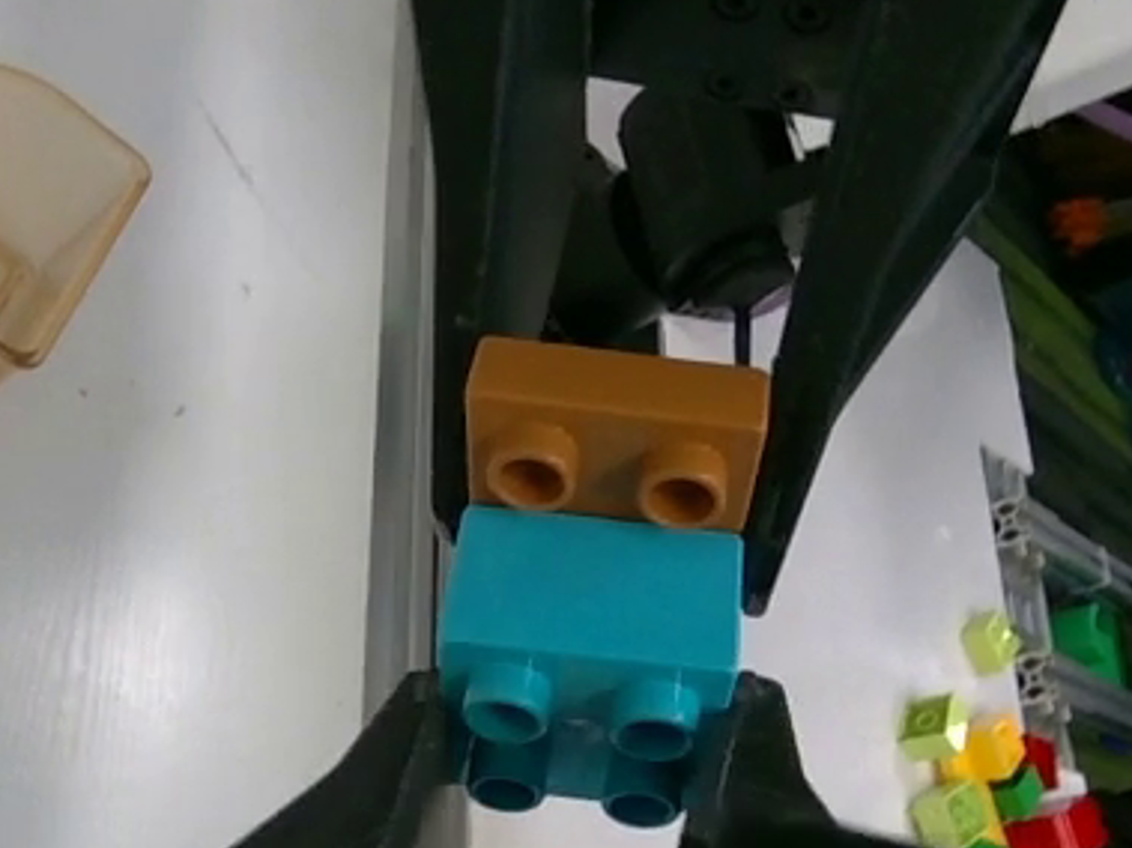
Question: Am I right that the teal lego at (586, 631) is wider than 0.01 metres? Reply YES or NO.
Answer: YES

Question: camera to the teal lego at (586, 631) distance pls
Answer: 0.124 metres

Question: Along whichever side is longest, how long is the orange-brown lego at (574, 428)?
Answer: 0.031 metres

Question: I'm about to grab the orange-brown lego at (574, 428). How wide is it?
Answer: 0.018 metres

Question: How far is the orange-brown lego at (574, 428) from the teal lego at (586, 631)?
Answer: 0.022 metres

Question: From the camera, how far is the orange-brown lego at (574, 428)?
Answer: 0.124 metres

